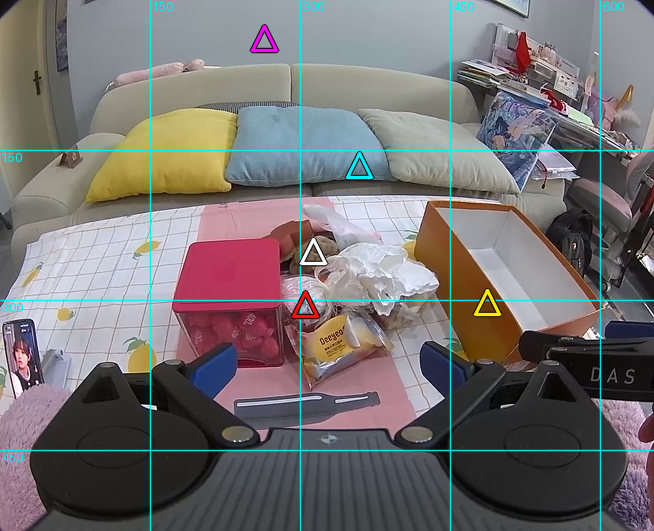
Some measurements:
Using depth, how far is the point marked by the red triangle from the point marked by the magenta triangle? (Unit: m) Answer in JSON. {"result_m": 1.413}
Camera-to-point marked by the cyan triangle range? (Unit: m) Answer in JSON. {"result_m": 0.739}
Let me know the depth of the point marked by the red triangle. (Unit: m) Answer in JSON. {"result_m": 0.369}
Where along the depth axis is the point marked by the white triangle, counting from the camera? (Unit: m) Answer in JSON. {"result_m": 0.476}
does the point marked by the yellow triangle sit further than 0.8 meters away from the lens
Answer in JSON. {"result": false}
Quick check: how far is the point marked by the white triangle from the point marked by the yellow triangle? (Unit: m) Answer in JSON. {"result_m": 0.266}
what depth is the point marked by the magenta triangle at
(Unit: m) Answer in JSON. {"result_m": 1.128}
